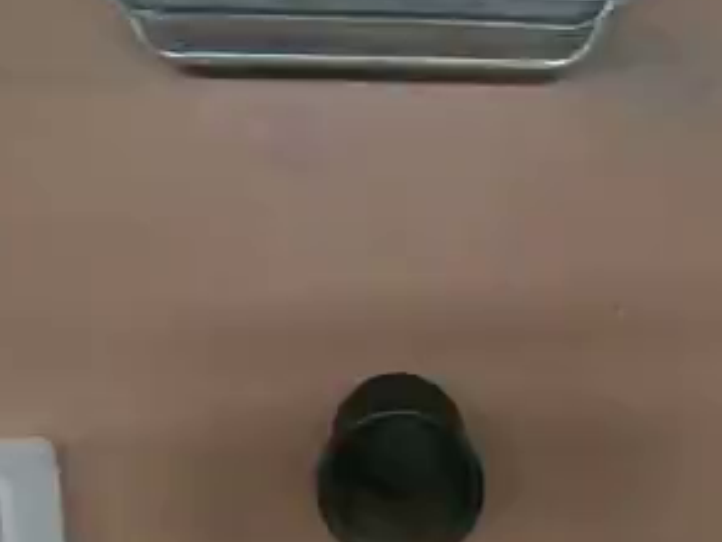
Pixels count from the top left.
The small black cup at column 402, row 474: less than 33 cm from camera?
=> No
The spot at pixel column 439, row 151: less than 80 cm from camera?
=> Yes
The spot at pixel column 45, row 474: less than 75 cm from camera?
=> Yes
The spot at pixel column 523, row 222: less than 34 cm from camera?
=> No
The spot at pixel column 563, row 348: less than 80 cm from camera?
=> Yes
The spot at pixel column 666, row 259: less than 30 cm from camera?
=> No
